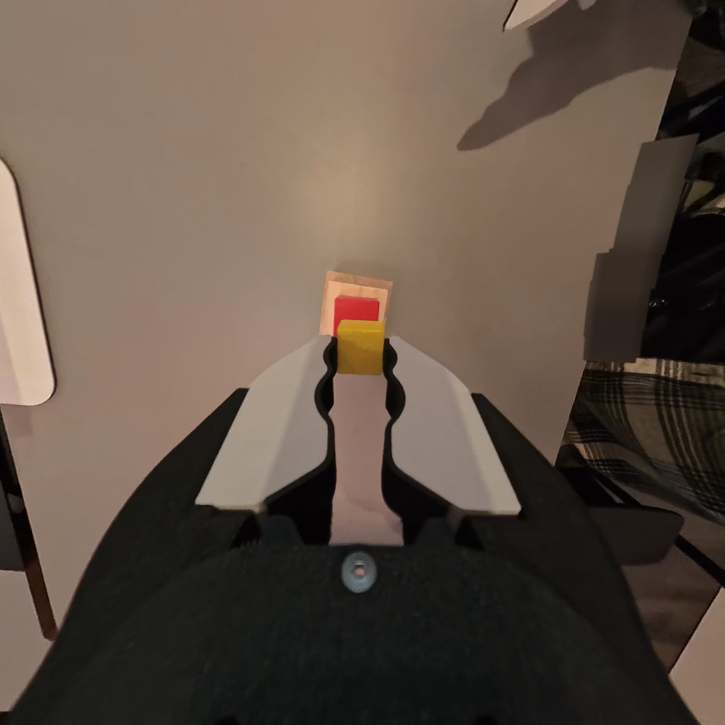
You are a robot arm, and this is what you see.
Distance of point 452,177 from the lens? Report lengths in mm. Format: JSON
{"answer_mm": 253}
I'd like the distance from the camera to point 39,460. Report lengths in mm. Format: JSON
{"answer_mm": 324}
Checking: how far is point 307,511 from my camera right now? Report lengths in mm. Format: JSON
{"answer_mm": 73}
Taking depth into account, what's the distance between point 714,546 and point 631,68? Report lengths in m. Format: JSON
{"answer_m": 2.030}
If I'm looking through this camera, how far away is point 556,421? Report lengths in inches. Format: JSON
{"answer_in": 12.4}
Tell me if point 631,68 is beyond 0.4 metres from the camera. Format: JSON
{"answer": false}
